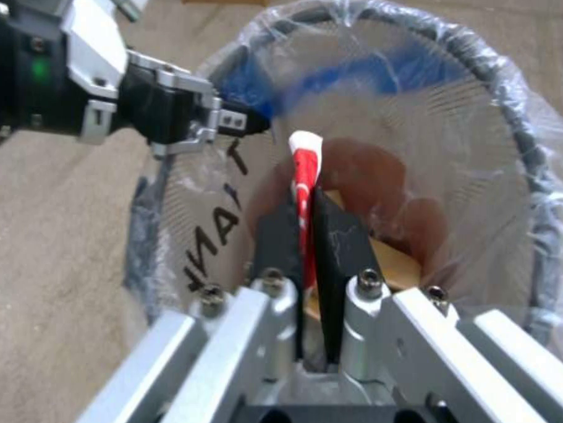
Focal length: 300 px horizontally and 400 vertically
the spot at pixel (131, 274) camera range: 18 centimeters
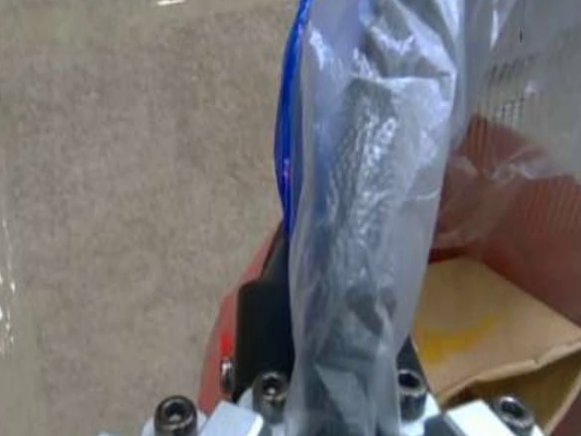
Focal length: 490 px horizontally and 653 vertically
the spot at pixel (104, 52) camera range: 59 centimeters
